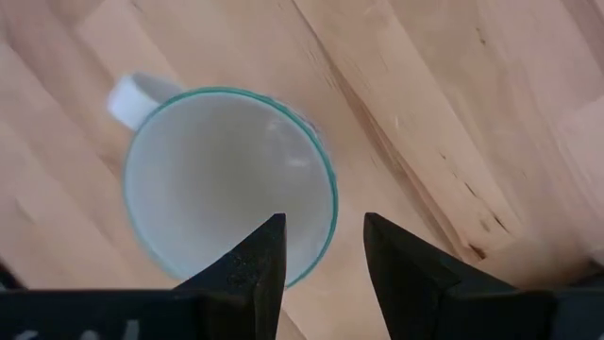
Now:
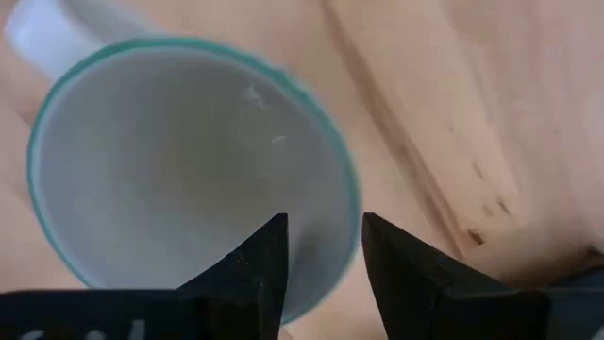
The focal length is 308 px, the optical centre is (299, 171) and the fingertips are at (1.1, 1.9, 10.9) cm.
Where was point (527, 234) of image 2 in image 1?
[525, 247]
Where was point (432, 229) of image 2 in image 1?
[436, 241]
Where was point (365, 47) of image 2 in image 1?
[363, 92]
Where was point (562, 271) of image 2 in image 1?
[564, 279]
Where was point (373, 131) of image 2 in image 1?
[376, 158]
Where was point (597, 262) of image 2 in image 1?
[597, 271]
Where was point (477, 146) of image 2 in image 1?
[466, 168]
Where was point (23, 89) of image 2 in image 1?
[104, 138]
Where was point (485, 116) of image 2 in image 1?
[471, 142]
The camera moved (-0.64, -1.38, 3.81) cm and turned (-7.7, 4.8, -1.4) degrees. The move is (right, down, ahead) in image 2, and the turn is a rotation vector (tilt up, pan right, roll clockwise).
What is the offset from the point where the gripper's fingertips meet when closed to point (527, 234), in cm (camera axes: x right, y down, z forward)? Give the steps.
In image 1: (525, 247)
Lens distortion: small
With the camera's turn undone = (525, 247) rotated by (7.7, -4.8, 1.4) degrees = (482, 206)
Disparity in x = 482 - 527 = -45 px
Pixels from centre = 482 - 299 = 183 px
Depth = (focal length * move right - pixels from centre * move ahead) / disparity = (308 * (-0.64) - 183 * 3.81) / (-45) = (-197.12 - 697.23) / (-45) = -894.35 / (-45) = 19.9 cm
Right of the camera ~ 14.9 cm
Down from the camera ~ 4.1 cm
From the fingertips = (right, down, depth) - fingertips = (14.9, 4.1, 19.9) - (1.1, 1.9, 10.9) = (13.8, 2.2, 9.0) cm
Would the fingertips close on that exact spot? no
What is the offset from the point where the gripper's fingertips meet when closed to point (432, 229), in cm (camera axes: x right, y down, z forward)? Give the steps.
In image 1: (436, 241)
Lens distortion: small
With the camera's turn undone = (436, 241) rotated by (7.7, -4.8, 1.4) degrees = (402, 200)
Disparity in x = 402 - 432 = -30 px
Pixels from centre = 402 - 299 = 103 px
Depth = (focal length * move right - pixels from centre * move ahead) / disparity = (308 * (-0.64) - 103 * 3.81) / (-30) = (-197.12 - 392.43) / (-30) = -589.55 / (-30) = 19.7 cm
Right of the camera = (x - centre x) * depth / focal length = (432 - 299) * 19.7 / 308 = 8.5 cm
Down from the camera = (y - centre y) * depth / focal length = (229 - 171) * 19.7 / 308 = 3.7 cm
From the fingertips = (right, down, depth) - fingertips = (8.5, 3.7, 19.7) - (1.1, 1.9, 10.9) = (7.4, 1.8, 8.8) cm
Would the fingertips close on that exact spot? no
